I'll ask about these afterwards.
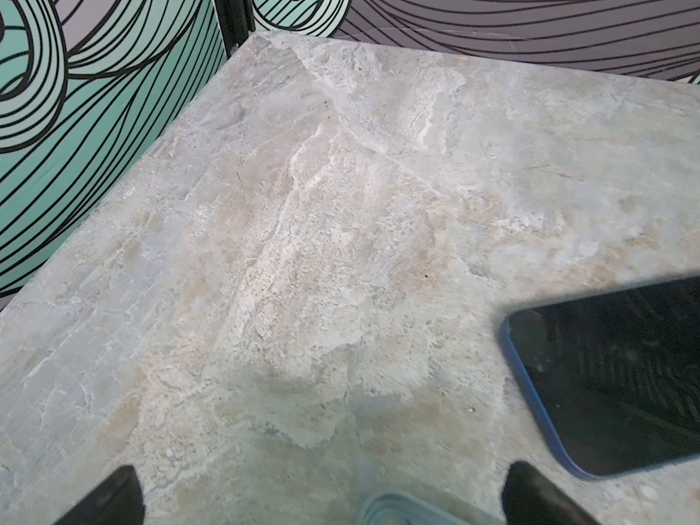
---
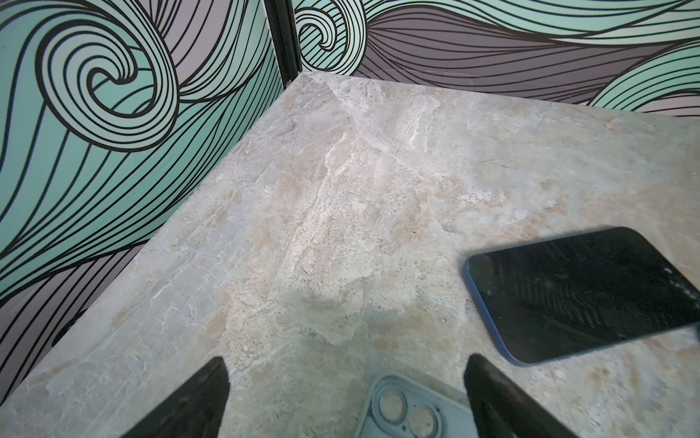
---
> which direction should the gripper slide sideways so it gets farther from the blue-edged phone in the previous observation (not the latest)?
left
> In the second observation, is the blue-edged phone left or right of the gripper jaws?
right
